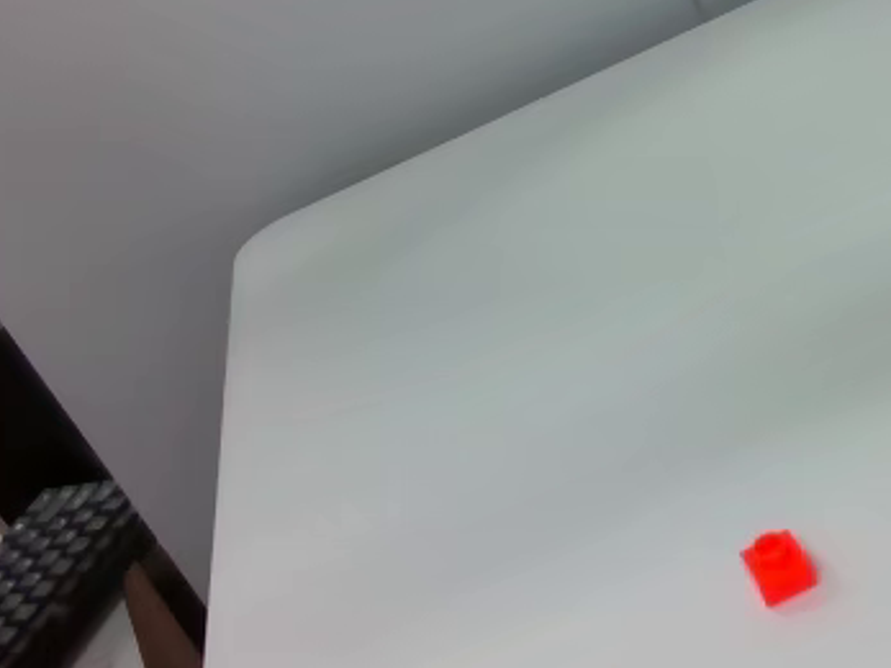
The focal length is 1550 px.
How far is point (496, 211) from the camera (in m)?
0.724
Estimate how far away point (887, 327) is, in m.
0.530
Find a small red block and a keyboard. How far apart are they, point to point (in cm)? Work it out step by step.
Small red block: pixel (784, 574), depth ≈ 43.5 cm
Keyboard: pixel (1, 638), depth ≈ 93.1 cm
Gap across the image ≈ 44.1 cm
Depth gap = 93.1 - 43.5 = 49.6 cm
Total distance = sqrt(gap across the image^2 + depth gap^2) = sqrt(44.1^2 + 49.6^2) = 66.4 cm
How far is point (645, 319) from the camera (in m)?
0.594
